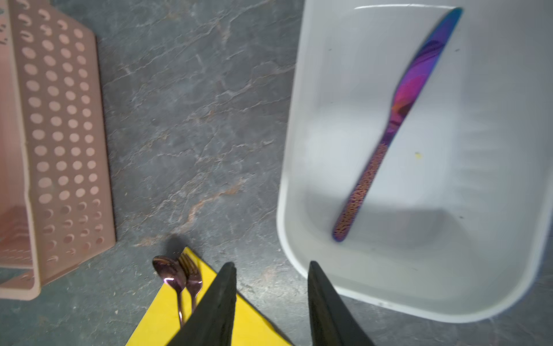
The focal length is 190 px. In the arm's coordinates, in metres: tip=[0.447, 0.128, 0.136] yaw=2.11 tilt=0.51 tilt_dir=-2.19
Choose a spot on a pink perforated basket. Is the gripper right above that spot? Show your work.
Pink perforated basket: at (56, 213)
Spot straight below the gripper: (285, 235)
Error right in the picture ≈ -0.237 m
Error up in the picture ≈ 0.003 m
Picture right, in the arm's axes = (cos(yaw), sin(yaw)) = (cos(2.11), sin(2.11)) = (-0.513, 0.858)
Picture up, in the arm's axes = (-sin(yaw), cos(yaw)) = (-0.858, -0.513)
Move = error right × picture right + error up × picture up = -0.237 × (-0.513, 0.858) + 0.003 × (-0.858, -0.513) = (0.119, -0.205) m
Goal = tip + move = (0.447, 0.128) + (0.119, -0.205) = (0.566, -0.077) m
Length of the move = √(0.119² + (-0.205)²) = 0.237 m
Lined up (within 0.02 m)? 0.237 ≥ 0.02, so no
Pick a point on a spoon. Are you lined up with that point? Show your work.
Spoon: at (168, 268)
Spot straight below the gripper: (285, 235)
Error right in the picture ≈ -0.143 m
Error up in the picture ≈ -0.062 m
Picture right, in the arm's axes = (cos(yaw), sin(yaw)) = (cos(2.11), sin(2.11)) = (-0.513, 0.858)
Picture up, in the arm's axes = (-sin(yaw), cos(yaw)) = (-0.858, -0.513)
Move = error right × picture right + error up × picture up = -0.143 × (-0.513, 0.858) + (-0.062) × (-0.858, -0.513) = (0.127, -0.091) m
Goal = tip + move = (0.447, 0.128) + (0.127, -0.091) = (0.574, 0.037) m
Length of the move = √(0.127² + (-0.091)²) = 0.156 m
Lined up (within 0.02 m)? 0.156 ≥ 0.02, so no
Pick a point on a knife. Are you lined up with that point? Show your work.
Knife: at (415, 77)
Spot straight below the gripper: (285, 235)
Error right in the picture ≈ 0.114 m
Error up in the picture ≈ 0.126 m
Picture right, in the arm's axes = (cos(yaw), sin(yaw)) = (cos(2.11), sin(2.11)) = (-0.513, 0.858)
Picture up, in the arm's axes = (-sin(yaw), cos(yaw)) = (-0.858, -0.513)
Move = error right × picture right + error up × picture up = 0.114 × (-0.513, 0.858) + 0.126 × (-0.858, -0.513) = (-0.167, 0.033) m
Goal = tip + move = (0.447, 0.128) + (-0.167, 0.033) = (0.280, 0.161) m
Length of the move = √((-0.167)² + 0.033²) = 0.170 m
Lined up (within 0.02 m)? 0.170 ≥ 0.02, so no
